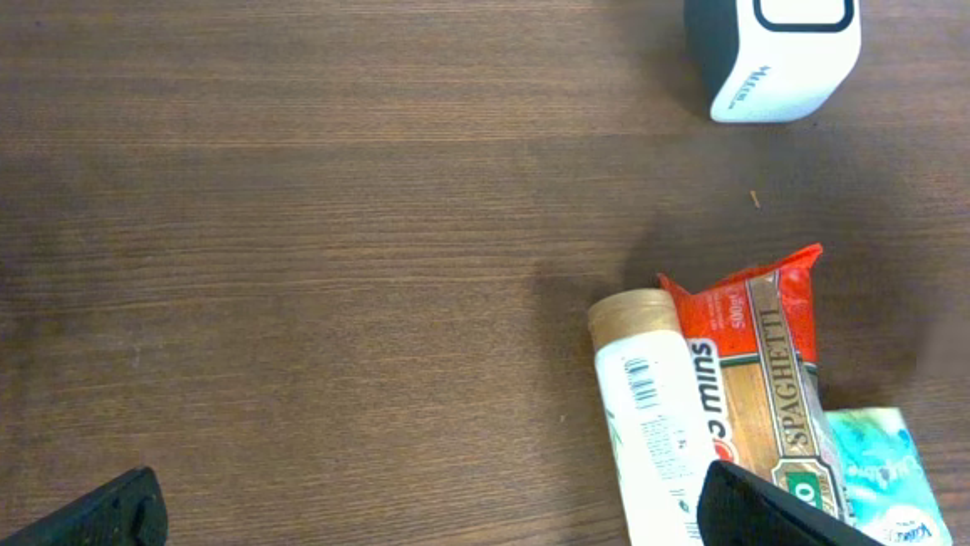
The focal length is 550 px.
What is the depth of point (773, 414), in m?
0.274
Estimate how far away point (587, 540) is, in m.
0.290
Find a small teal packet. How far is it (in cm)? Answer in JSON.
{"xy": [890, 493], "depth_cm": 28.4}
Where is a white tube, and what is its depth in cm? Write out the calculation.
Position in the image: (662, 446)
Edges: (616, 457), (709, 440)
Apparent size = sqrt((709 - 616)^2 + (457 - 440)^2) = 95 px
True size: about 4.6 cm
Depth = focal length * true size / apparent size = 550 * 4.6 / 95 = 26.6 cm
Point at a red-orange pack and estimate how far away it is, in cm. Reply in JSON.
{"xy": [748, 317], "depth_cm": 29.4}
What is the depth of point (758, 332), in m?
0.288
